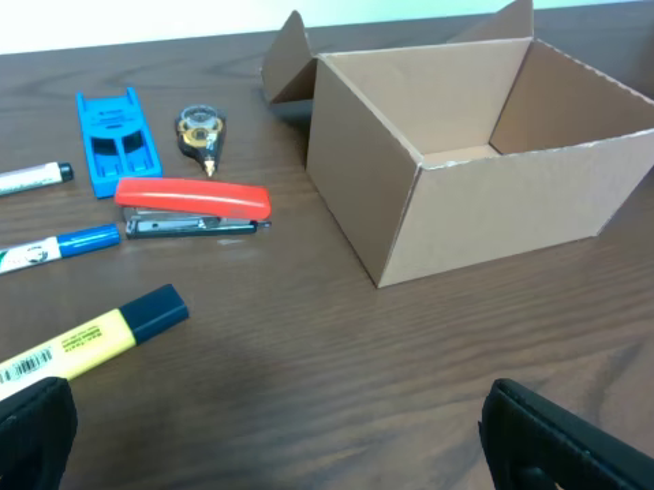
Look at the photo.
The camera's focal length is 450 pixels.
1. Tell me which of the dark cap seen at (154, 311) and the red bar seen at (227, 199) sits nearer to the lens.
the dark cap
